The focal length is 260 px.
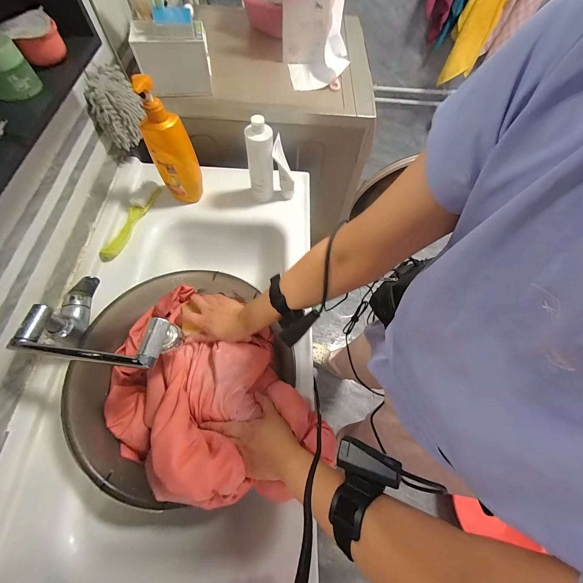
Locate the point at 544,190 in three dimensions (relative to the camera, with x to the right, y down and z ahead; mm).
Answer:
(150, -60, 153)

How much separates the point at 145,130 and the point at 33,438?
582 millimetres

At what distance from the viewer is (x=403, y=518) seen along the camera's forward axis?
248mm

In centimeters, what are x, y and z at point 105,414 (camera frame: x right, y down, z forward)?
(-31.9, 21.1, 44.0)

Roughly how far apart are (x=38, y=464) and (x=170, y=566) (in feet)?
0.886

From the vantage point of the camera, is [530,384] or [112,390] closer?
[530,384]

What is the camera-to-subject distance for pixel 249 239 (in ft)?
2.289

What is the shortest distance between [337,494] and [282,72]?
0.972 meters

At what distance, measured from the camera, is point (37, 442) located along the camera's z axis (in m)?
0.432

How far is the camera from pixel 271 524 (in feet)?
1.503

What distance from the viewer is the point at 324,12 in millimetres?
665

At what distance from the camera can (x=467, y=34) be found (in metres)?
1.426

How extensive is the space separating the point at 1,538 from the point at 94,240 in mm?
520

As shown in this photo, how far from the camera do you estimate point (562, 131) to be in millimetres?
147

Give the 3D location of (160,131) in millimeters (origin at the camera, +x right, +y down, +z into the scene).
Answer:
(-256, -312, 501)

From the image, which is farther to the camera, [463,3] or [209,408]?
[463,3]

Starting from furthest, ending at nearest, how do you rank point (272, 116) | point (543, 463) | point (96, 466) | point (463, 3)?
point (463, 3)
point (272, 116)
point (96, 466)
point (543, 463)

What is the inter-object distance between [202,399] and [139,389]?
0.468ft

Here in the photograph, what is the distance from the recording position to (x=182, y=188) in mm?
620

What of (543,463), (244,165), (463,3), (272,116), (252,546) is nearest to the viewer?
(543,463)

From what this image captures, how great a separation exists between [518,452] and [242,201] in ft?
2.253

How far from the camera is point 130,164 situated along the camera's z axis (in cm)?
68.7

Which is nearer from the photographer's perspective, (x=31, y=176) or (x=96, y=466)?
(x=96, y=466)
